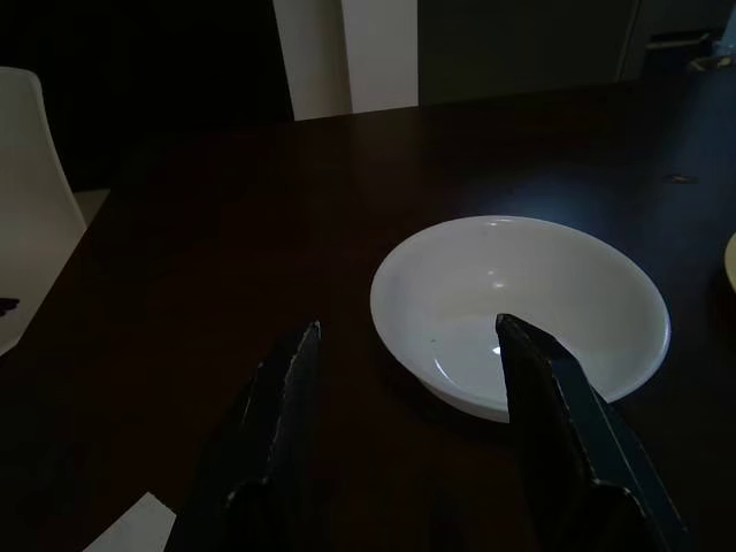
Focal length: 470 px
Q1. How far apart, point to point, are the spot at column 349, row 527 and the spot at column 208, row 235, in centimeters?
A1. 27.7 cm

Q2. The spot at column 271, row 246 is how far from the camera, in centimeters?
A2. 38.2 cm

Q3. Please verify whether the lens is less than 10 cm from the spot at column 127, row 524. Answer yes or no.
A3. no

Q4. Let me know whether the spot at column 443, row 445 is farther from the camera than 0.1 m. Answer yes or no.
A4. yes

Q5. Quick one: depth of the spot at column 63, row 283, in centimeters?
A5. 36.5 cm

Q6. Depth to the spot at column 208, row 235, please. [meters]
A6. 0.402 m

